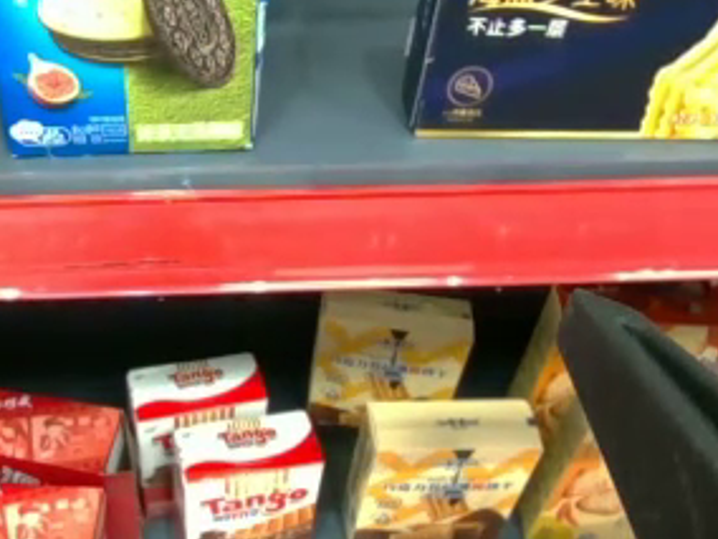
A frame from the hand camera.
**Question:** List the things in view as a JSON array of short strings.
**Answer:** ["blue-and-green cookie box", "dark blue box", "grey shelf with red front edge", "red-and-white Tango boxes", "cream-and-yellow boxes", "red boxes", "yellow-and-orange packages", "black gripper finger"]

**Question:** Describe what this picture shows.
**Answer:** A close view of store-style shelves with a red front edge, holding boxed snacks above and below, while a black gripper finger reaches in from the right.

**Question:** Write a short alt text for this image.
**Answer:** Boxed snacks on red-edged shelves with a black gripper finger at the right.

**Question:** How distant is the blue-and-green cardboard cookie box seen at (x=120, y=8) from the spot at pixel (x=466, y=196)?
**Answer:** 12.6cm

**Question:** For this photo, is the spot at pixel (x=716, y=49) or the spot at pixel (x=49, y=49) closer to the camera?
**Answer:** the spot at pixel (x=49, y=49)

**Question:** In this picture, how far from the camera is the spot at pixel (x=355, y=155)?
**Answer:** About 28.1cm.

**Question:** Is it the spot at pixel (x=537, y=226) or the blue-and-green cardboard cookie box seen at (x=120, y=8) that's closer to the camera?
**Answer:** The blue-and-green cardboard cookie box seen at (x=120, y=8), it seems.

